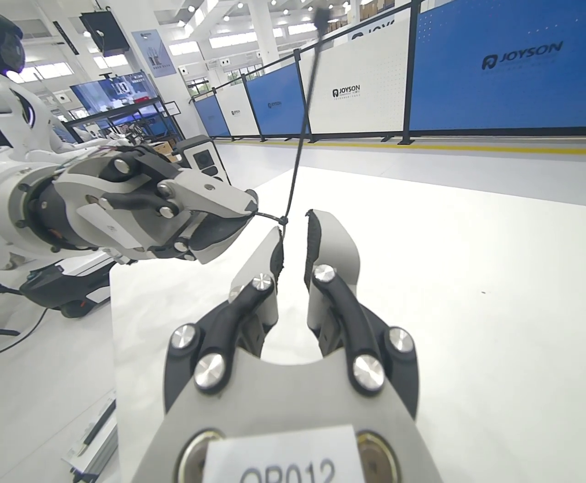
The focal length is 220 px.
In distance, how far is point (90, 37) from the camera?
366.1 centimetres

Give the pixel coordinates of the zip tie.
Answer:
(297,150)

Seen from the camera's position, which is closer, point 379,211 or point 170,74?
point 379,211

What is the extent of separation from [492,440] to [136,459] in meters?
0.288

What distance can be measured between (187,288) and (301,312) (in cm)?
20.6

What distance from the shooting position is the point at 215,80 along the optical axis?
486.0 cm

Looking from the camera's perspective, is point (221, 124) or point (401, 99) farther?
point (221, 124)

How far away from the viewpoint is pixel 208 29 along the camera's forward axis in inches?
176.42

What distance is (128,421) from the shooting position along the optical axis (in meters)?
0.202

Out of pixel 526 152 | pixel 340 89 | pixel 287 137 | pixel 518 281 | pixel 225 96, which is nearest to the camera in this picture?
pixel 518 281

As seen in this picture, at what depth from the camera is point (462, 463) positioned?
14.1cm

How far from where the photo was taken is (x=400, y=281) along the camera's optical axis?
0.867 ft

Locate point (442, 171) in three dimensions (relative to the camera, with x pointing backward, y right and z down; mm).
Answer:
(-1590, 1129, -458)

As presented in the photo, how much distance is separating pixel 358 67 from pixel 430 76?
714 millimetres

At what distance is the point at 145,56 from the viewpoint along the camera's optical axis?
12.478ft

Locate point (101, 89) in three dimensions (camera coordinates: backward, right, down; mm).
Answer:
(-3647, -3503, -2541)

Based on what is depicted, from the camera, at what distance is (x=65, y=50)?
11.545ft

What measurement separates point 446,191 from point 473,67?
2005 mm
